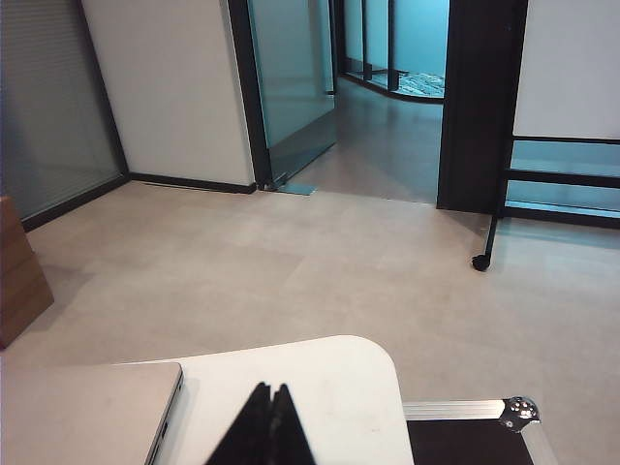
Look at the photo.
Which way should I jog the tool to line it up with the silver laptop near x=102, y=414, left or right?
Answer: left
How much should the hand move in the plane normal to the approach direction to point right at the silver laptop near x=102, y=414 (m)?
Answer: 0.170m to the left and 0.236m down
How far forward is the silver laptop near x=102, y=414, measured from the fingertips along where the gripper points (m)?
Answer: 0.166m
